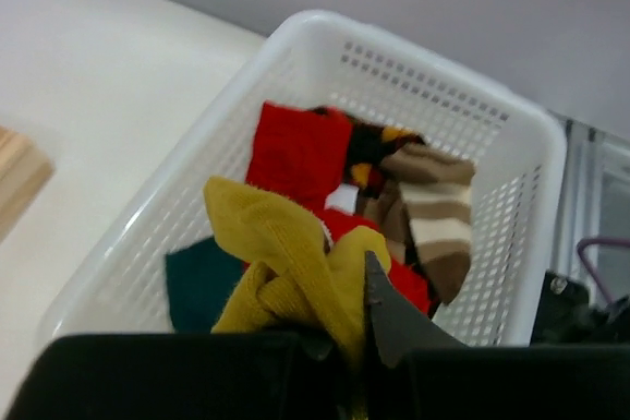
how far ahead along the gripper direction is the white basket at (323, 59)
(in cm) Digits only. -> 28
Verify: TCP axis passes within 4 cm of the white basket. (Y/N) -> N.
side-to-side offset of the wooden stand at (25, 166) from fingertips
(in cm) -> left: 27
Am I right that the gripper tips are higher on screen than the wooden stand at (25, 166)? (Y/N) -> N.
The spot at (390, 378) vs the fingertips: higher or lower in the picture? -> Lower.
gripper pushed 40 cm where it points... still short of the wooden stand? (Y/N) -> N.
